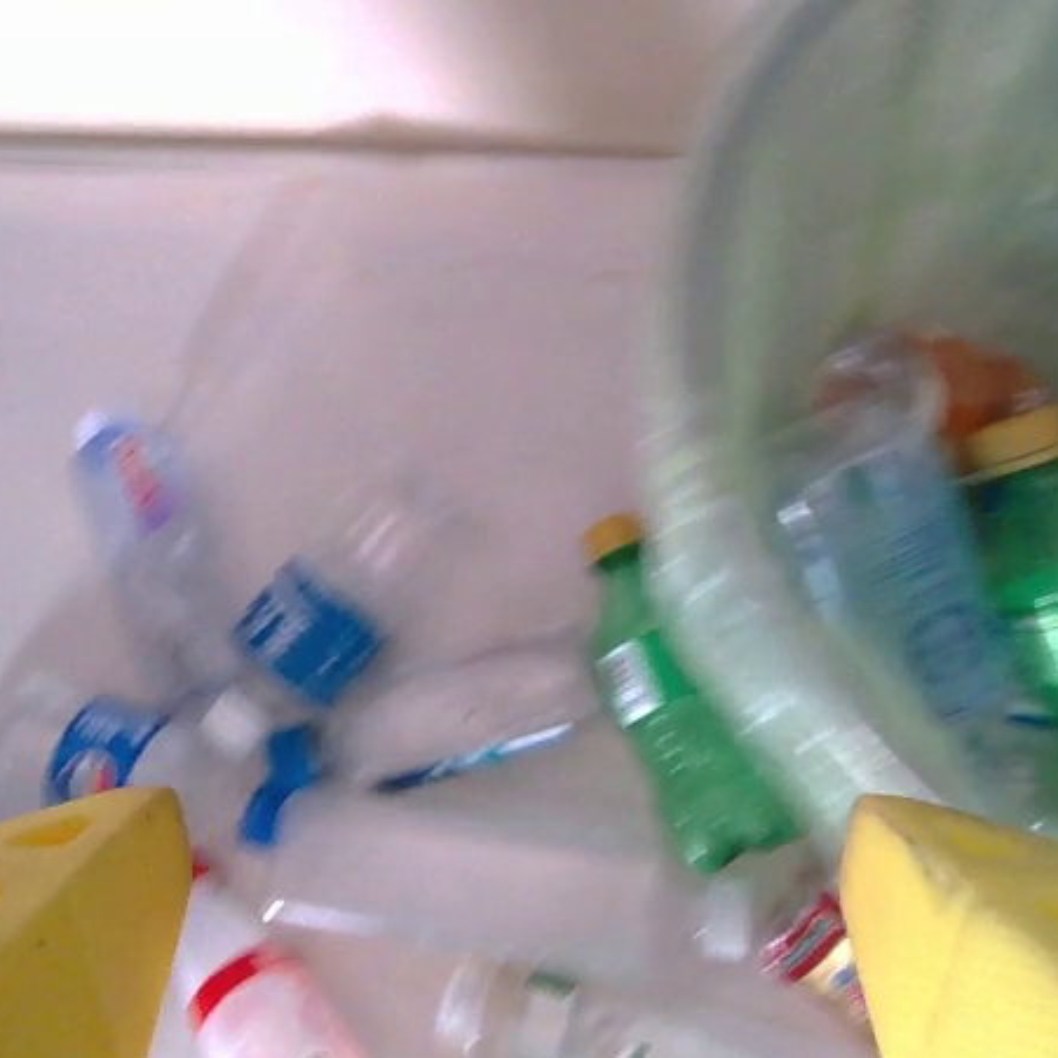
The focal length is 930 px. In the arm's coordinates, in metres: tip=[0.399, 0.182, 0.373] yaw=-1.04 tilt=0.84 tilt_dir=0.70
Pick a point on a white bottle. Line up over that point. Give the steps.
White bottle: pixel (256, 1009)
Spot straight below the gripper: (653, 847)
Error right in the picture ≈ -0.171 m
Error up in the picture ≈ -0.066 m
Picture right, in the arm's axes = (cos(yaw), sin(yaw)) = (cos(-1.04), sin(-1.04)) = (0.506, -0.862)
Picture up, in the arm's axes = (-sin(yaw), cos(yaw)) = (0.862, 0.506)
Move = error right × picture right + error up × picture up = -0.171 × (0.506, -0.862) + (-0.066) × (0.862, 0.506) = (-0.143, 0.114) m
Target = tip + move = (0.399, 0.182) + (-0.143, 0.114) = (0.256, 0.296) m
Length of the move = √((-0.143)² + 0.114²) = 0.183 m
Lined up before the move (within 0.02 m)? 0.183 ≥ 0.02, so no
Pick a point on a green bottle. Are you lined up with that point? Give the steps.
Green bottle: pixel (721, 810)
Spot straight below the gripper: (653, 847)
Error right in the picture ≈ 0.028 m
Error up in the picture ≈ 0.015 m
Picture right, in the arm's axes = (cos(yaw), sin(yaw)) = (cos(-1.04), sin(-1.04)) = (0.506, -0.862)
Picture up, in the arm's axes = (-sin(yaw), cos(yaw)) = (0.862, 0.506)
Move = error right × picture right + error up × picture up = 0.028 × (0.506, -0.862) + 0.015 × (0.862, 0.506) = (0.027, -0.017) m
Target = tip + move = (0.399, 0.182) + (0.027, -0.017) = (0.426, 0.165) m
Length of the move = √(0.027² + (-0.017)²) = 0.032 m
Lined up (within 0.02 m)? 0.032 ≥ 0.02, so no
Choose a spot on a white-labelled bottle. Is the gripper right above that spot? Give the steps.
White-labelled bottle: pixel (137, 489)
Spot straight below the gripper: (653, 847)
Error right in the picture ≈ -0.259 m
Error up in the picture ≈ 0.177 m
Picture right, in the arm's axes = (cos(yaw), sin(yaw)) = (cos(-1.04), sin(-1.04)) = (0.506, -0.862)
Picture up, in the arm's axes = (-sin(yaw), cos(yaw)) = (0.862, 0.506)
Move = error right × picture right + error up × picture up = -0.259 × (0.506, -0.862) + 0.177 × (0.862, 0.506) = (0.022, 0.313) m
Target = tip + move = (0.399, 0.182) + (0.022, 0.313) = (0.421, 0.495) m
Length of the move = √(0.022² + 0.313²) = 0.314 m
Lined up (within 0.02 m)? 0.314 ≥ 0.02, so no
